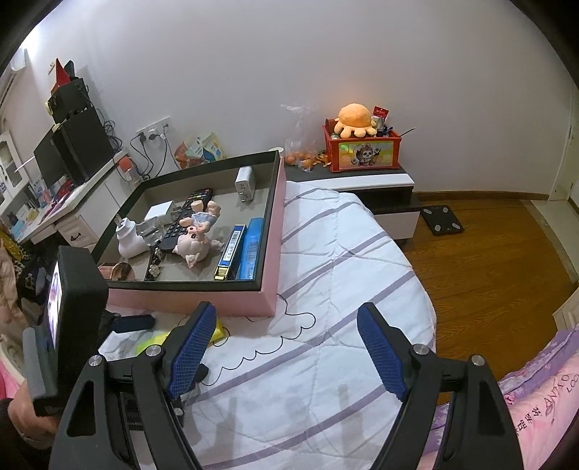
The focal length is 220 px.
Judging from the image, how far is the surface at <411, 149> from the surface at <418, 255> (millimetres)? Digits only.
599

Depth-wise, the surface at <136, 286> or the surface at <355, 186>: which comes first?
surface at <136, 286>

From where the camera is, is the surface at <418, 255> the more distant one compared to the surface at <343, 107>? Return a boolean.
true

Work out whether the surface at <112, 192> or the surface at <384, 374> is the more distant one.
surface at <112, 192>

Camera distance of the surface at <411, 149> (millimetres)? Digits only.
1042

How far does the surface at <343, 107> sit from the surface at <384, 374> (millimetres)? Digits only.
1028

